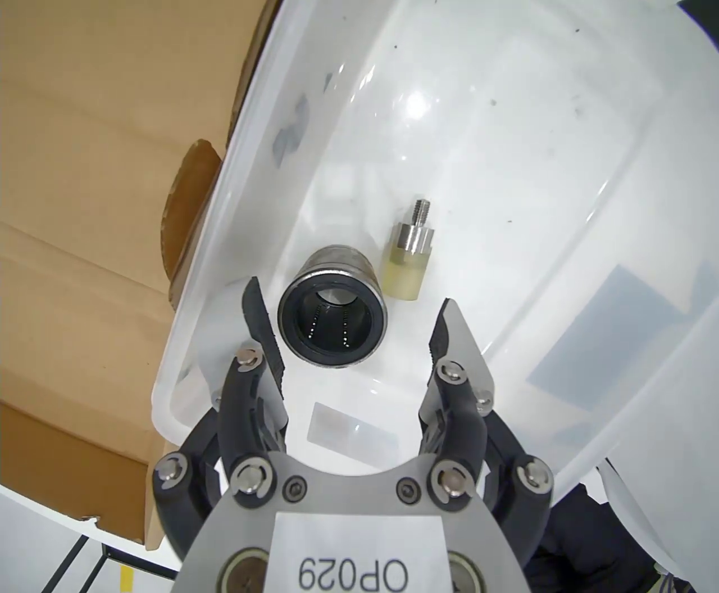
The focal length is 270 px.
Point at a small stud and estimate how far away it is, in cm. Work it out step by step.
Position in the image: (408, 259)
Edges: (394, 298), (423, 199)
Apparent span = sqrt((423 - 394)^2 + (298 - 199)^2) = 103 px
True span: about 6.2 cm
Depth = focal length * true span / apparent span = 270 * 6.2 / 103 = 16.3 cm
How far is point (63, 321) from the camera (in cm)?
20.3
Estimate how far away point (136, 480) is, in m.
0.238
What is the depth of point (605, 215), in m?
0.175
